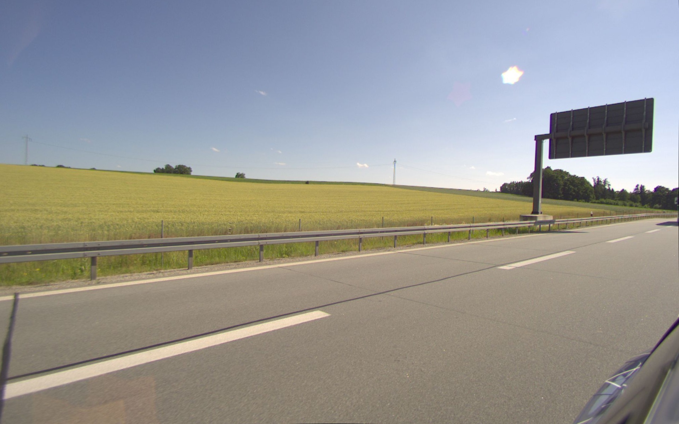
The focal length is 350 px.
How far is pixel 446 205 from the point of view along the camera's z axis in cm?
6808

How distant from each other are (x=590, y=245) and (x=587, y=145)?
1946 centimetres

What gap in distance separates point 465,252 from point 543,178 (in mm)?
24124

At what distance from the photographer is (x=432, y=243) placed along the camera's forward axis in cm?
1565

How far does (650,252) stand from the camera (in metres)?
12.4

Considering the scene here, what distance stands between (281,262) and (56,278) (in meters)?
5.04

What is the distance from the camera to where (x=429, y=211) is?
51.7 m

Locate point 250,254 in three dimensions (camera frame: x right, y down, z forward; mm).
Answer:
(-2815, 1478, 11650)

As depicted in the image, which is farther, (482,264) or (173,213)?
(173,213)

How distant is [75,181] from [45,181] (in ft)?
22.6

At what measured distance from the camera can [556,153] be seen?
1229 inches

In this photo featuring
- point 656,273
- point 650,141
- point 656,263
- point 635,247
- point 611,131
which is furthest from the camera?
point 611,131

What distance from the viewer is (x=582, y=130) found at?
29.2 meters

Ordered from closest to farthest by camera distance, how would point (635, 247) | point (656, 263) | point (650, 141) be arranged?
point (656, 263) < point (635, 247) < point (650, 141)

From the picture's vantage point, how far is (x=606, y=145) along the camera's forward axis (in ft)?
93.6

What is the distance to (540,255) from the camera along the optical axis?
1125 cm

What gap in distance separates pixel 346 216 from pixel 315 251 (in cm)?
2508

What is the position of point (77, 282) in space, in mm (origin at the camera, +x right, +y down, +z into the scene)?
(-5246, 1457, 7169)

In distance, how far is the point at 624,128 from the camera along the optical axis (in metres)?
27.2

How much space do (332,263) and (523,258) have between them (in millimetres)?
5918

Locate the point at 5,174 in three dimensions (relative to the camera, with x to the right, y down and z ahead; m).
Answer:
(-74.92, -7.29, 79.73)

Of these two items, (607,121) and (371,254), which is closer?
(371,254)

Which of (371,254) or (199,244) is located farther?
(371,254)
